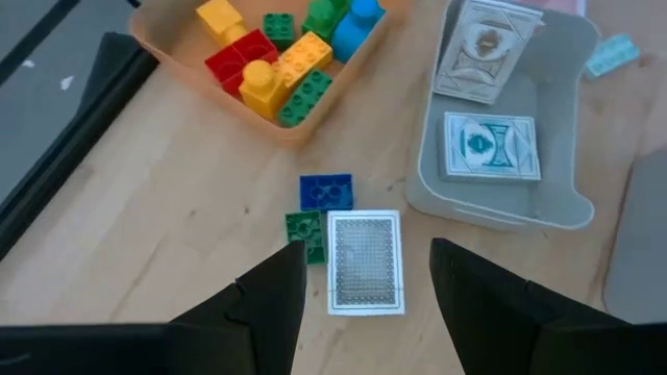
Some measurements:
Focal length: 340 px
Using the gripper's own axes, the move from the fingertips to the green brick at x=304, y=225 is 0.038 m left, 0.076 m down and 0.174 m forward.
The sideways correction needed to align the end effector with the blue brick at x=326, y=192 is 0.019 m left.
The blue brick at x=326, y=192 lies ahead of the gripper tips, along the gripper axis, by 0.196 m.
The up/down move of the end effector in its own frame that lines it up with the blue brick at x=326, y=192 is 0.052 m down.
